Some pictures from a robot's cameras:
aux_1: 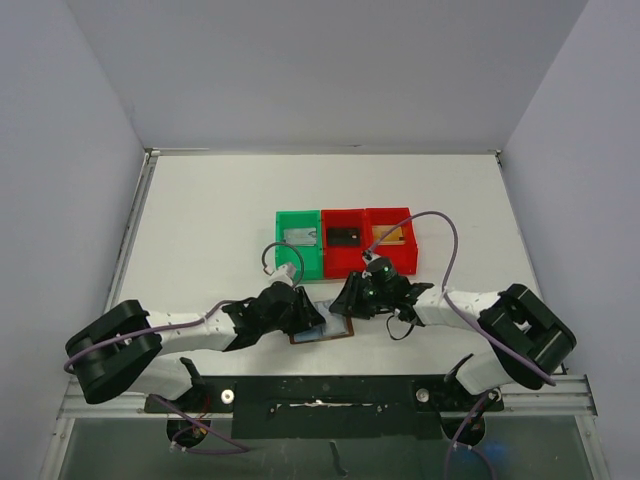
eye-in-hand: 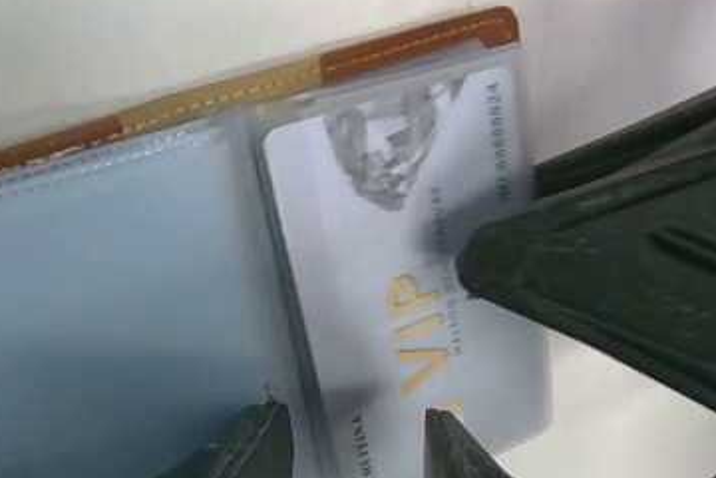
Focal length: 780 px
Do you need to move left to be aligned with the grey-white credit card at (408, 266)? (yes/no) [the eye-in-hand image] no
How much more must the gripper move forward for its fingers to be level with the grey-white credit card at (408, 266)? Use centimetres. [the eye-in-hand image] Estimated 3.3 cm.
